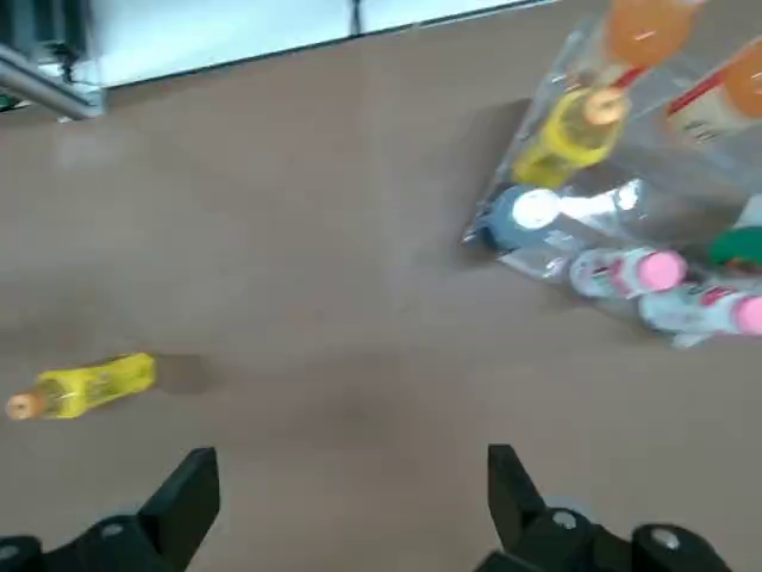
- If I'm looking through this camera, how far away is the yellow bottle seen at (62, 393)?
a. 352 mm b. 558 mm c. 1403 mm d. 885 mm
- b
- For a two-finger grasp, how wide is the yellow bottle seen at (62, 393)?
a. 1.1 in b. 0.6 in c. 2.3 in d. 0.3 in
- c
